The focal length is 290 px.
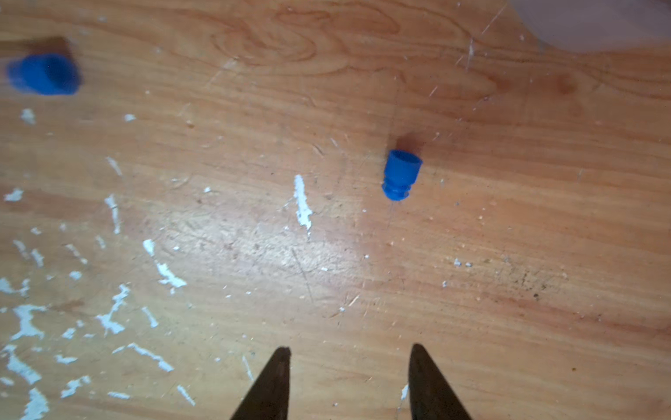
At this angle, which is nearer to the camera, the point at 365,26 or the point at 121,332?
the point at 365,26

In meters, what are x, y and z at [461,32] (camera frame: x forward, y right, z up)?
(0.123, 0.056, 0.073)

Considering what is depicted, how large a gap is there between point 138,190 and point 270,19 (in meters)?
0.107

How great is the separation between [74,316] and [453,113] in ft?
0.813

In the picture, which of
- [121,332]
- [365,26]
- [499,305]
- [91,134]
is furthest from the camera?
[121,332]

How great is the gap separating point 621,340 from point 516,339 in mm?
64

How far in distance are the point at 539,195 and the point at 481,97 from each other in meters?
0.058

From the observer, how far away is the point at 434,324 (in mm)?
180

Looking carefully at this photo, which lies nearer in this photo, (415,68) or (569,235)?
(415,68)

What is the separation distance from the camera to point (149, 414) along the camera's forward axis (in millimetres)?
223

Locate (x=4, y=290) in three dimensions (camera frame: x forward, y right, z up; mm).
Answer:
(190, -198, -44)

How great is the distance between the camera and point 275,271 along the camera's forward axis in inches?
6.82

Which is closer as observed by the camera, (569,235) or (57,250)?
(569,235)

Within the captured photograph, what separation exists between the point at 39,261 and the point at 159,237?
2.96 inches

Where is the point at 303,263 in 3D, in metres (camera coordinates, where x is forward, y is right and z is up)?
(0.170, -0.018, -0.027)

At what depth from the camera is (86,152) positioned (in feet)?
0.508

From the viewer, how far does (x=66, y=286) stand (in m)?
0.186

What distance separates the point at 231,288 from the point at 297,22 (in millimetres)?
138

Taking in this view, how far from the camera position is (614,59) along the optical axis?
0.122 metres

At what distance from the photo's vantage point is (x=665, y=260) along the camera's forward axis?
0.155 meters

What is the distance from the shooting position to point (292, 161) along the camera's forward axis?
14.9 centimetres

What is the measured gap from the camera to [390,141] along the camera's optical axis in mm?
142

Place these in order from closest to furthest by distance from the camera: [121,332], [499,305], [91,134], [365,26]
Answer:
[365,26]
[91,134]
[499,305]
[121,332]
